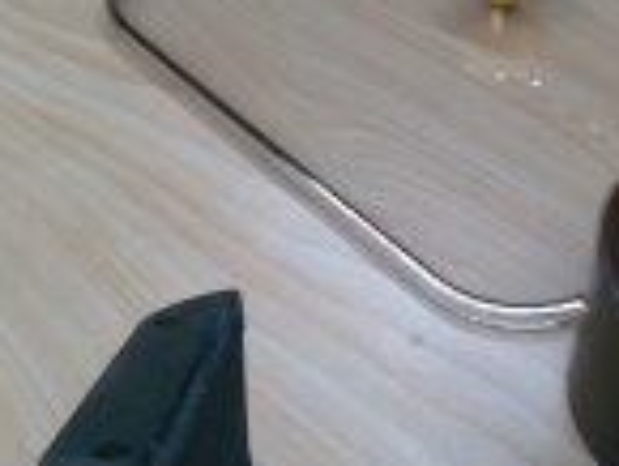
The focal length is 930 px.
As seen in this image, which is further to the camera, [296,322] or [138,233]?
[138,233]

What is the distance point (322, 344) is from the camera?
0.903 ft

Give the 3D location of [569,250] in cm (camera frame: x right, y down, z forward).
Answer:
(8.4, 0.6, 29.1)

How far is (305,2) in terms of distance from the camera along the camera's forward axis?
38.7cm

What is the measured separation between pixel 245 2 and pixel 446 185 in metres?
0.130

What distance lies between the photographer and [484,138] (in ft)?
1.073

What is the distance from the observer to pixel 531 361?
26.5 cm

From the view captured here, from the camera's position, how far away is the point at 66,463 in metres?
0.070

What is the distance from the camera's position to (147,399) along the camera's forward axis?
0.259 feet

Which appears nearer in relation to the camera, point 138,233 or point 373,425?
point 373,425

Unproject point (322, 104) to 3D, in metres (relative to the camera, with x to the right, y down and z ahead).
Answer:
(0.006, -0.046, 0.345)

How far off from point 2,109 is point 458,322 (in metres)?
0.191

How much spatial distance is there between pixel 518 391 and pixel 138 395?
0.196m

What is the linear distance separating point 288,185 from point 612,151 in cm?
11.3

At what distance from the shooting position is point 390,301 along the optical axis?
28.3 centimetres

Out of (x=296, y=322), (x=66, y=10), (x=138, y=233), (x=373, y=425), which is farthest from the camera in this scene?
(x=66, y=10)

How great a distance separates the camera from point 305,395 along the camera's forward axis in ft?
0.867

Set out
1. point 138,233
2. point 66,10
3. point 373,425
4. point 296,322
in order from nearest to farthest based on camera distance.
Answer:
1. point 373,425
2. point 296,322
3. point 138,233
4. point 66,10

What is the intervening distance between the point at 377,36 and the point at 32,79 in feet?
0.435

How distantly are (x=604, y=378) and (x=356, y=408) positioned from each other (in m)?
0.072

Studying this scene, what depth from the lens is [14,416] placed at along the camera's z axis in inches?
10.57

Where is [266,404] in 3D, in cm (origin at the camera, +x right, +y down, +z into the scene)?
(-1.1, 4.9, 26.3)

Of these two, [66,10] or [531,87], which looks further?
[66,10]
